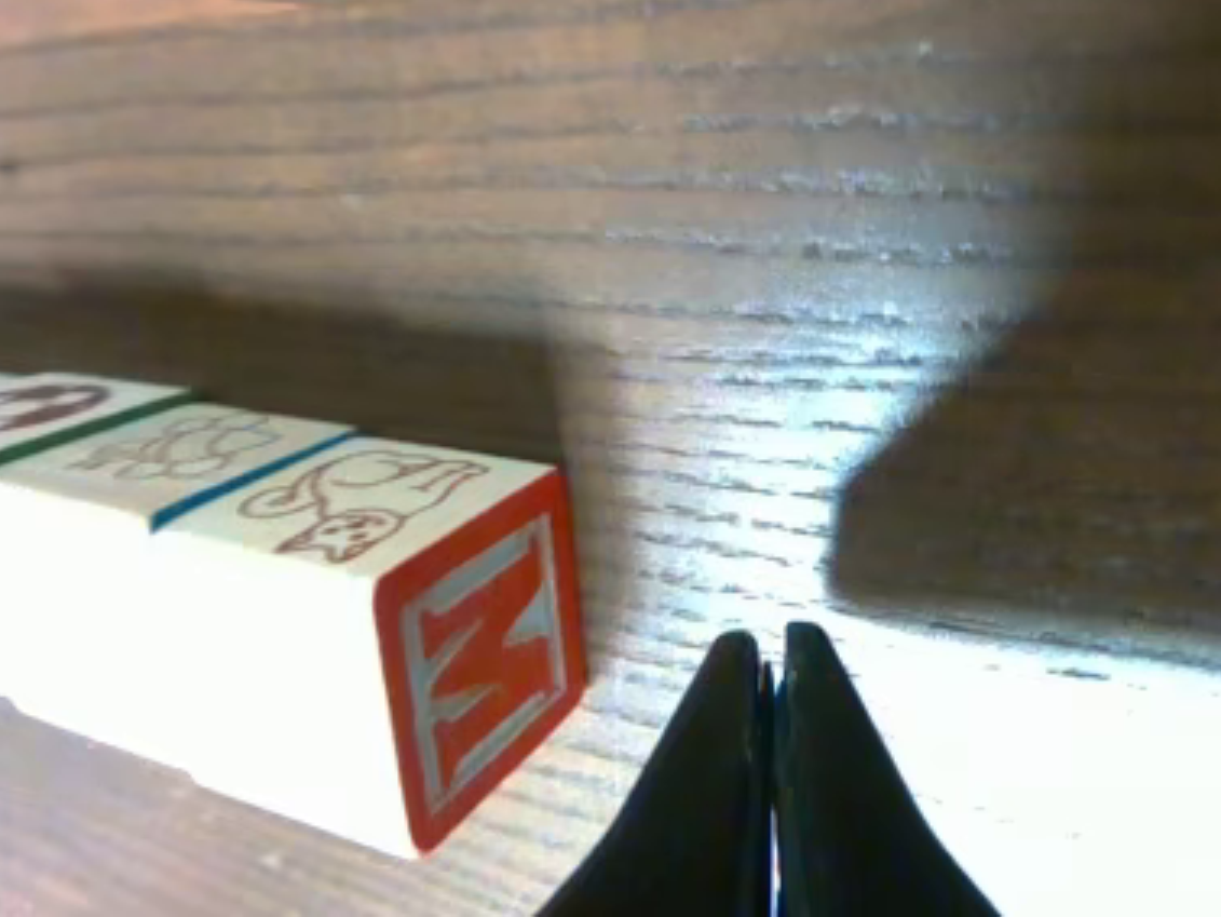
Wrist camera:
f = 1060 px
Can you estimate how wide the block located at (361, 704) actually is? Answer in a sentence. The physical width of the block located at (361, 704) comes out to 4.1 cm.
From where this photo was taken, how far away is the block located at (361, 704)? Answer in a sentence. From where the picture was taken, the block located at (361, 704) is about 9.5 cm away.
